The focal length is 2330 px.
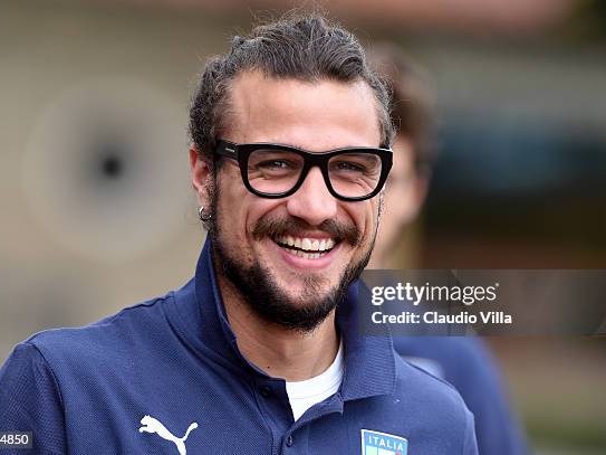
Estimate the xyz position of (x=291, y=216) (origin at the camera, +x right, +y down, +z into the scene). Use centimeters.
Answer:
(-2, -2, 500)

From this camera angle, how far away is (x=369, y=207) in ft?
17.1

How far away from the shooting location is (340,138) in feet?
16.7

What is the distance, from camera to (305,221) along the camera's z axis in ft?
16.4

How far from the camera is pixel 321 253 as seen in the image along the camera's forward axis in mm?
5094

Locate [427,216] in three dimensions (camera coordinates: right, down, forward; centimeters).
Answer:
(115, -10, 2153)

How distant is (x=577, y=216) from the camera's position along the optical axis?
22.7m

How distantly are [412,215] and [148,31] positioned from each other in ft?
31.2

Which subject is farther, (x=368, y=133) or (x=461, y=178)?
(x=461, y=178)

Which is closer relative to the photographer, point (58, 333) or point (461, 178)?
point (58, 333)

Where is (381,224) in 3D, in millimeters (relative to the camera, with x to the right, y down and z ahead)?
(262, -11, 7825)

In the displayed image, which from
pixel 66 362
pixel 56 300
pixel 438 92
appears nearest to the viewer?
pixel 66 362

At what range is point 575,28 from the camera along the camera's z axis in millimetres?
21585

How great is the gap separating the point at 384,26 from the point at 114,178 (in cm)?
331

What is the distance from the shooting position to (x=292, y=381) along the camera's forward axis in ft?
17.5

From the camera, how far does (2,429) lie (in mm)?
4815

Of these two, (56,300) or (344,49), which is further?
(56,300)

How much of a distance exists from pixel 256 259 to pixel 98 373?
0.44 meters

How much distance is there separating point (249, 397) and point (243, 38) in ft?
3.36

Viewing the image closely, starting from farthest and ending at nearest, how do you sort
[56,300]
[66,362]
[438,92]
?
1. [438,92]
2. [56,300]
3. [66,362]

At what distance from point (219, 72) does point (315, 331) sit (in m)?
0.72

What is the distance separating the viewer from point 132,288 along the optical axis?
57.4 feet

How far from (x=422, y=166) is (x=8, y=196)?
856 centimetres
